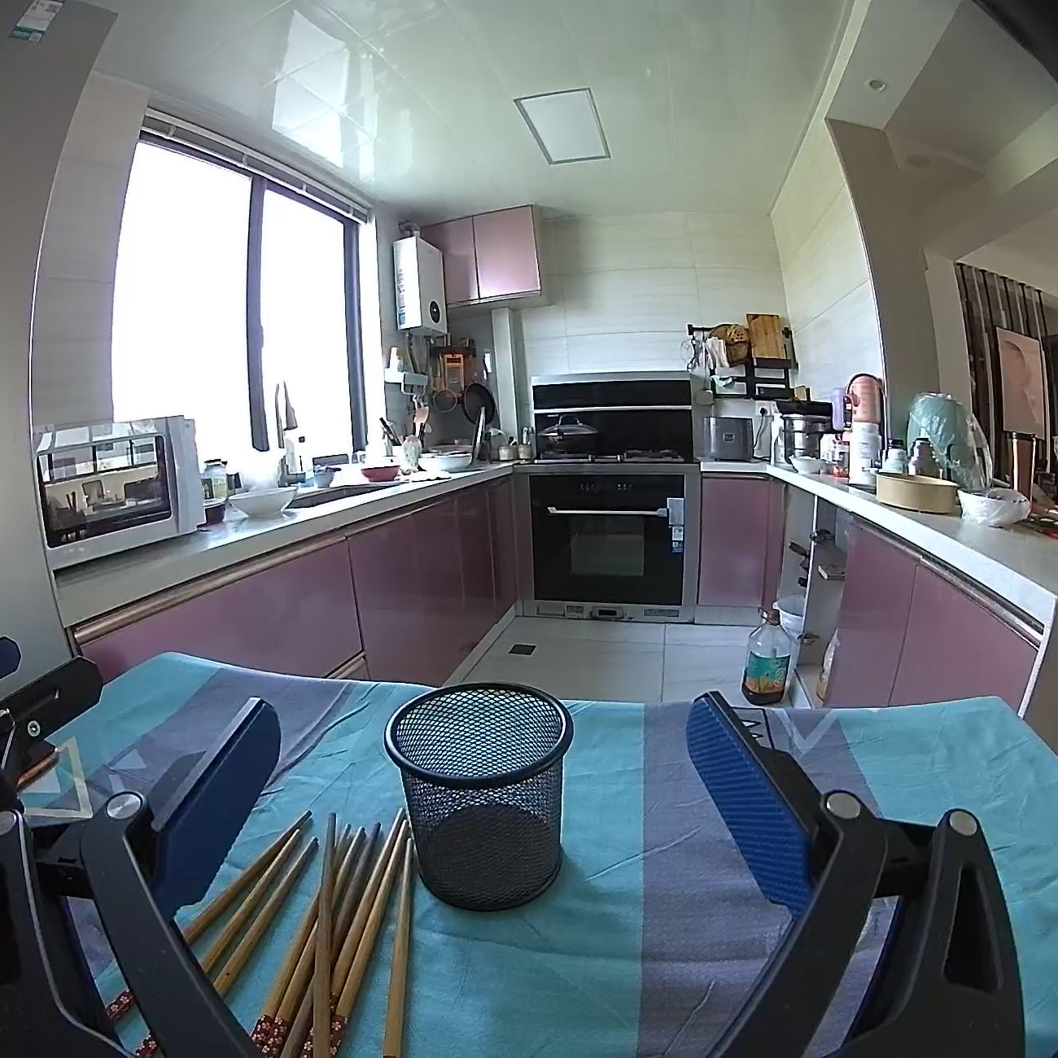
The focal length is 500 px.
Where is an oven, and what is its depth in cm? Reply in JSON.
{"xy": [609, 553], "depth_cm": 235.0}
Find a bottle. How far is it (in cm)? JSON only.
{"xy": [768, 644], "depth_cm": 150.9}
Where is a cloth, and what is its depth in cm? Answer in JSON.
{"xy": [646, 946], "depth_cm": 17.3}
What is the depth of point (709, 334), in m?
2.31
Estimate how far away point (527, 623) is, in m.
2.49
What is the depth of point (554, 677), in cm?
191.8
